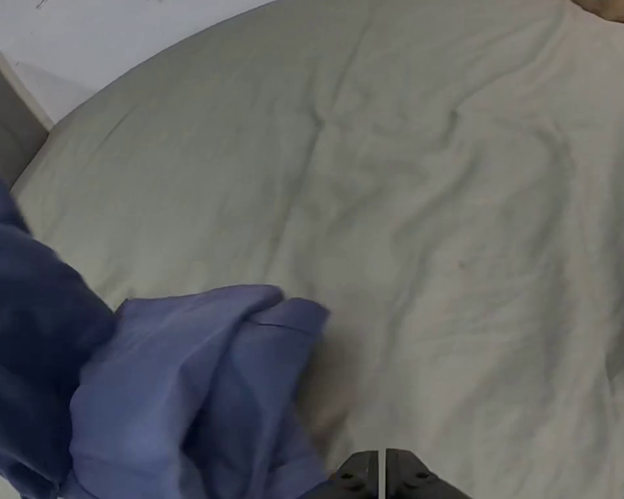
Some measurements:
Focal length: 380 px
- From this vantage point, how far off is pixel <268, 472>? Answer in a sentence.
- The z-distance from the camera to pixel <268, 472> is 16.3 cm.
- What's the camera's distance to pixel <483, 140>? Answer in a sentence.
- The depth of pixel <483, 140> is 28.6 cm.
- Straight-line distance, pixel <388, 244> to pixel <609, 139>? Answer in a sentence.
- The straight-line distance between pixel <388, 244> and pixel <609, 139> is 22.0 cm.
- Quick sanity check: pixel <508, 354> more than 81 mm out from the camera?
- yep
